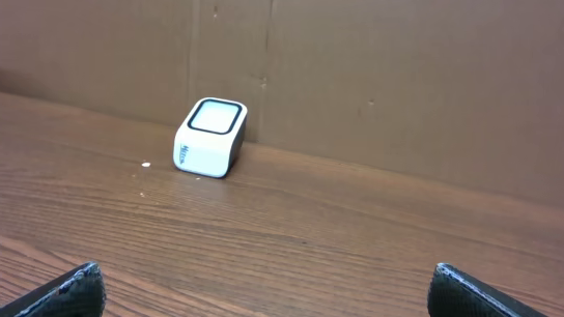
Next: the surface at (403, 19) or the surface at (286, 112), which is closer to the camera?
The surface at (403, 19) is nearer the lens.

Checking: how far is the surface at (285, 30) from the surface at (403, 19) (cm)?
My estimate is 19.1 cm.

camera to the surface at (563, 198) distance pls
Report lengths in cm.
Around 59.3 cm.

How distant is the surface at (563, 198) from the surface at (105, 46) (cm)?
88.7 cm or so.

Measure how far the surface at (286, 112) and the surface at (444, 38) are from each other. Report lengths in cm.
They're about 28.3 cm apart.

